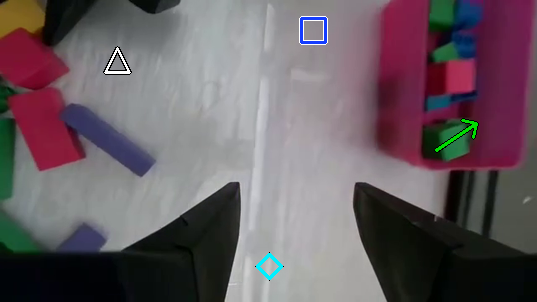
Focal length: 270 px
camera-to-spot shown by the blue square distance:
276 mm.
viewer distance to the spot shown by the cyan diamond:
283 mm.
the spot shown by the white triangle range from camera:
233 mm.
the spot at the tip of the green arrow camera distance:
304 mm.
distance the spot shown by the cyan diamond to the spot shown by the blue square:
248 mm.
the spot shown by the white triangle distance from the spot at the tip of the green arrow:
376 mm.
